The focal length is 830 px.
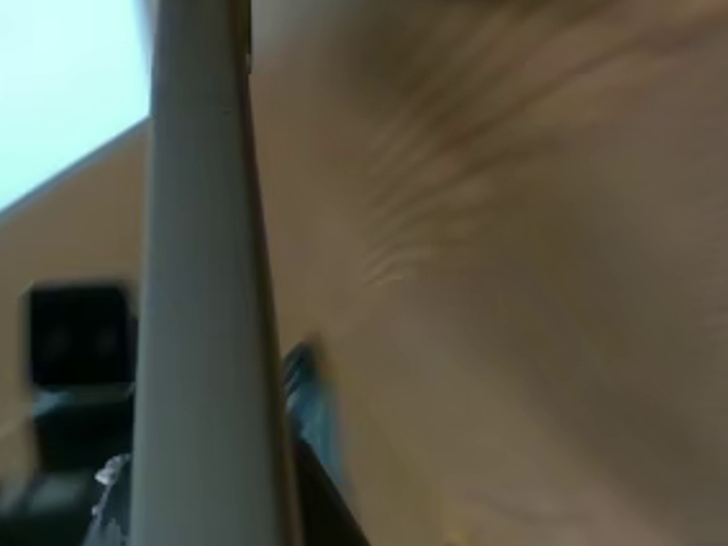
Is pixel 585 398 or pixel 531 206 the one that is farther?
pixel 585 398

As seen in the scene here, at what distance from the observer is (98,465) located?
10.84 inches

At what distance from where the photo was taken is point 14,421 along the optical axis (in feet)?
2.91

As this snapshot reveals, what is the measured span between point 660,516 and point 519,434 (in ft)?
0.38

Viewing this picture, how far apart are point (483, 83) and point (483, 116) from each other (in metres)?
0.02

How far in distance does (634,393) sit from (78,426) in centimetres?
24.6

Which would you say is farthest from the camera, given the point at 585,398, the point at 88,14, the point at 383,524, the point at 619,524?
the point at 383,524

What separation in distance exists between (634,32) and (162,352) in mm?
214

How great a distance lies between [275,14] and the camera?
0.46 metres

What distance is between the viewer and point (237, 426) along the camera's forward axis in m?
0.07

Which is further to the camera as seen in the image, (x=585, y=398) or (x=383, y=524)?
(x=383, y=524)

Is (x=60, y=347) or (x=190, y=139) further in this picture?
(x=60, y=347)

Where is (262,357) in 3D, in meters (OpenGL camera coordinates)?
(-0.009, -0.008, -0.077)

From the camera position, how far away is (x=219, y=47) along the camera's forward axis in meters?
0.10

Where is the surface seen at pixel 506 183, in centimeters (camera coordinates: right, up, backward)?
(5.8, 3.9, -37.2)

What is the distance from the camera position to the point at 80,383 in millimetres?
274

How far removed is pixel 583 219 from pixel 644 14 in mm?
110

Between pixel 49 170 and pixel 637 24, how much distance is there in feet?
2.72

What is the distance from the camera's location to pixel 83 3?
0.66m

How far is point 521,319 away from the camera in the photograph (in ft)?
1.48

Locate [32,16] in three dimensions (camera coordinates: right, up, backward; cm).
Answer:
(-26.8, 20.9, -62.8)

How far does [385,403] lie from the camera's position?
87.5 cm

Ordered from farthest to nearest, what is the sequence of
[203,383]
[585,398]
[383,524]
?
1. [383,524]
2. [585,398]
3. [203,383]
